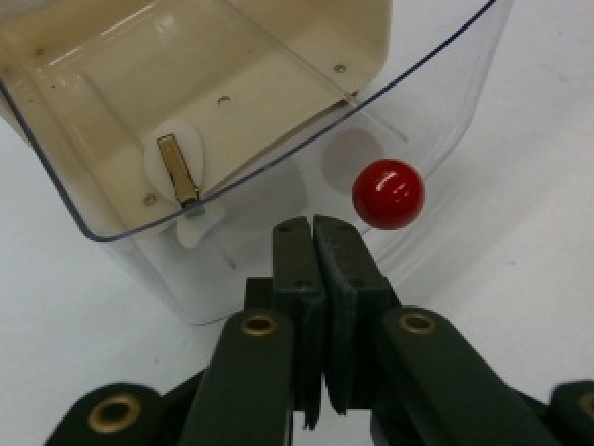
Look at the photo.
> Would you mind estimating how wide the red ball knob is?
About 1.5 cm.
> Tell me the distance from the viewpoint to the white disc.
About 17.7 cm.
